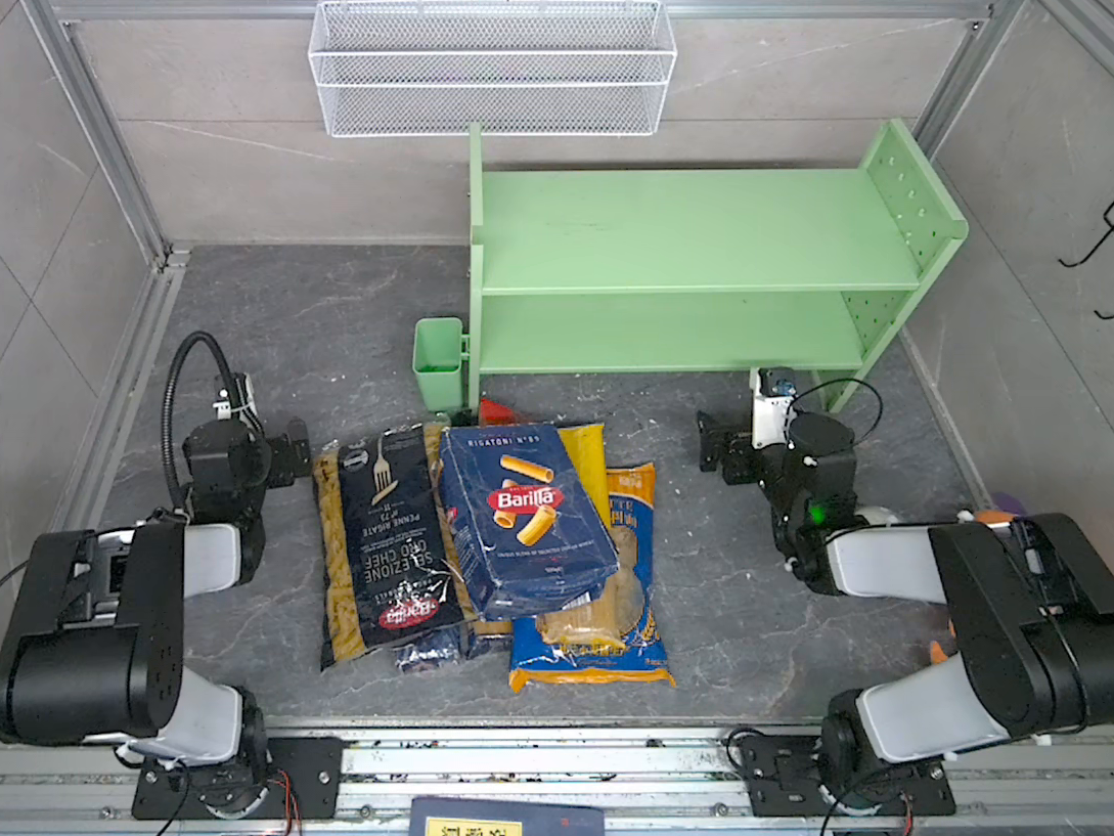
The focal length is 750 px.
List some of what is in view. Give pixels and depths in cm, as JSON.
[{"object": "white wire mesh basket", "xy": [618, 81], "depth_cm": 89.6}]
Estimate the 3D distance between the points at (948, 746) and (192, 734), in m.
0.58
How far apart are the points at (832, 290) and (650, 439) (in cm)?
31.3
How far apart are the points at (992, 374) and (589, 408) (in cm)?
53.4
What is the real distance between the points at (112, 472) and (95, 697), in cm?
61.2
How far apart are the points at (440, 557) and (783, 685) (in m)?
0.40
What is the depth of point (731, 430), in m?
0.85
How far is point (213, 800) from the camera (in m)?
0.69
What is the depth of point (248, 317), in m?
1.13
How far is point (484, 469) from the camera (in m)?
0.83
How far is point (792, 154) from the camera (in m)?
1.13
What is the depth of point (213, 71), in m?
1.03
